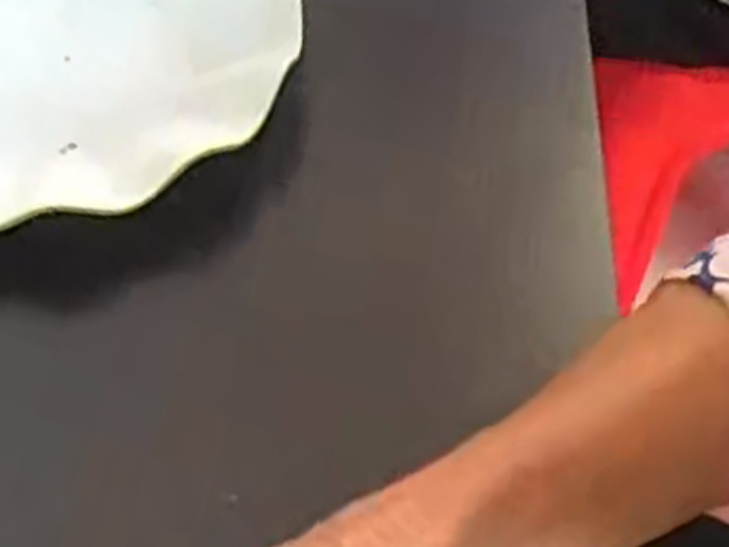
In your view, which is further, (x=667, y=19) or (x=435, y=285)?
(x=667, y=19)

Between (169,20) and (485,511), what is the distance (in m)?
0.244

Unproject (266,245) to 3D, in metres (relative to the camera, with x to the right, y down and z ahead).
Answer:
(-0.037, -0.011, 0.430)

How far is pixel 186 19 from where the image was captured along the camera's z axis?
42.7cm

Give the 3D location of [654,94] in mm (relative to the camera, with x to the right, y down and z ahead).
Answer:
(224, -139, 911)

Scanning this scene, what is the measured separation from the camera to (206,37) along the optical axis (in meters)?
0.416

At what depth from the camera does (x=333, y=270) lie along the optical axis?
17.39 inches

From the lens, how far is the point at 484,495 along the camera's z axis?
264 mm

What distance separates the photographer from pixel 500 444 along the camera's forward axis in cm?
27.1

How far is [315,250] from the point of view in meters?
0.437

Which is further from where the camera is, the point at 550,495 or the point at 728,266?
the point at 728,266

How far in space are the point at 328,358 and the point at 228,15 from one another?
0.441 feet

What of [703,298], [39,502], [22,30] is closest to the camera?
[703,298]

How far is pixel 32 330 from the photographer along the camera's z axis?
1.314ft

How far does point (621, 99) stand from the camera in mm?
924

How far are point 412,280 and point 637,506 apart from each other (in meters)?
0.171

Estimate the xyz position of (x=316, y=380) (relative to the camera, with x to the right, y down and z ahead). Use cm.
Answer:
(-1.8, 4.0, 44.1)

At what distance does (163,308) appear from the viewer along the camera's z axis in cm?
42.0

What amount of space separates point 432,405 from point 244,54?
0.503ft

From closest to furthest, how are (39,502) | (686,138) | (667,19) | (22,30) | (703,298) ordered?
(703,298) → (39,502) → (22,30) → (667,19) → (686,138)

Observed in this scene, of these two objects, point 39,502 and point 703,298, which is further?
point 39,502

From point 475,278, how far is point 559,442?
18.2 centimetres

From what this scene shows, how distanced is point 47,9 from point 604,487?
0.287 metres
